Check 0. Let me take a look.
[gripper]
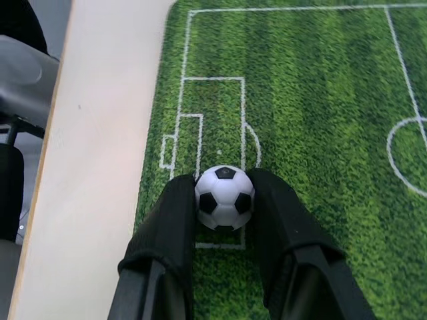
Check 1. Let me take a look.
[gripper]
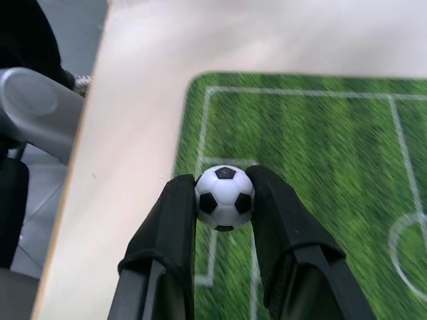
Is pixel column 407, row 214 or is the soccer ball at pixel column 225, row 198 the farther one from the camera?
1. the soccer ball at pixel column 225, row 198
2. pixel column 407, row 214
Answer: 2.
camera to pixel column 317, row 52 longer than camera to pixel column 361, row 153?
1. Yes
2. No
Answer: 1.
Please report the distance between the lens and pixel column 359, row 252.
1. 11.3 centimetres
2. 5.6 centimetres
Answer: 1.
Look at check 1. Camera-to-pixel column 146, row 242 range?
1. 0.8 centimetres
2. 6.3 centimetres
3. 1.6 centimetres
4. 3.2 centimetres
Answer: 2.
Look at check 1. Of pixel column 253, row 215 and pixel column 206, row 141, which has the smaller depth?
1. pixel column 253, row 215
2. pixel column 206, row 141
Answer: 1.
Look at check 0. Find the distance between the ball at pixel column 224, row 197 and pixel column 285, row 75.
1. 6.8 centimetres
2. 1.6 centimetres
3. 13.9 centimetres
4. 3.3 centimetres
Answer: 1.
